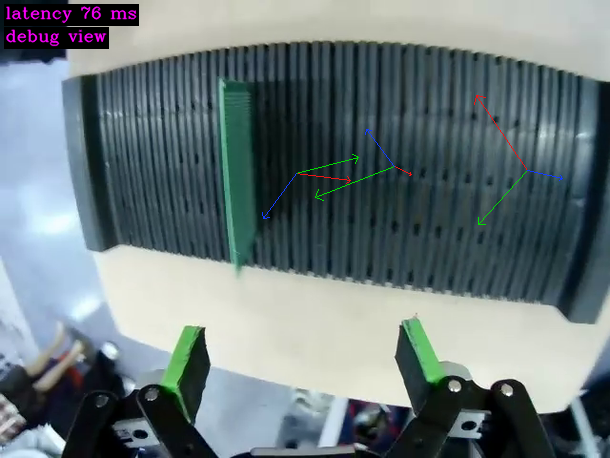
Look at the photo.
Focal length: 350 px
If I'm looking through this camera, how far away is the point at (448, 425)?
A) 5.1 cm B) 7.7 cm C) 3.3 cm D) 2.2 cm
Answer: B
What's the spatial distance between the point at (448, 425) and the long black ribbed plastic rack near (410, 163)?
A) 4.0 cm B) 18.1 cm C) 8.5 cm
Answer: B
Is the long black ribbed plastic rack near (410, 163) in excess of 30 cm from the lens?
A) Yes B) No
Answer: B
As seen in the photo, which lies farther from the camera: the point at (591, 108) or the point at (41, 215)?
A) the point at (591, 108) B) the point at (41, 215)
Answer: B
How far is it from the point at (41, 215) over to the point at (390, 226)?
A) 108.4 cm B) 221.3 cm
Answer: B
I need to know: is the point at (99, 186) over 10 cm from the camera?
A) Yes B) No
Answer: A
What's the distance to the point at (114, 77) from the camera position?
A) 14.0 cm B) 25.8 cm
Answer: B
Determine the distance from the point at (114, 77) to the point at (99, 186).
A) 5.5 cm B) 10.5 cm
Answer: B
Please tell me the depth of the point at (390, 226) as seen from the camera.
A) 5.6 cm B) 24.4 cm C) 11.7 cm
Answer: B
